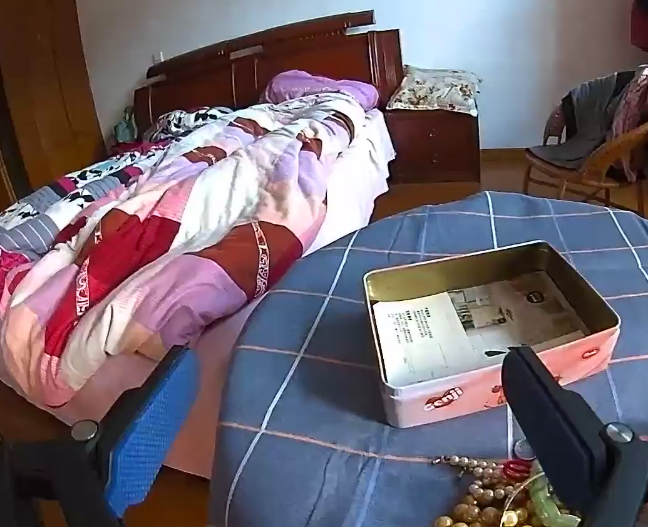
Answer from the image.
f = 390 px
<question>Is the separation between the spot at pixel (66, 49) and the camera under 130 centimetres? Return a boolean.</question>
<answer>False</answer>
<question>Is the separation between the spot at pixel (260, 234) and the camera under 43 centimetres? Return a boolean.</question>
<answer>False</answer>
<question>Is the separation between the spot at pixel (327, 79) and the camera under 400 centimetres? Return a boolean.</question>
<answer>True</answer>
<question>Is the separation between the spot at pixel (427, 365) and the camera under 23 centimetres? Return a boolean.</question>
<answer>False</answer>
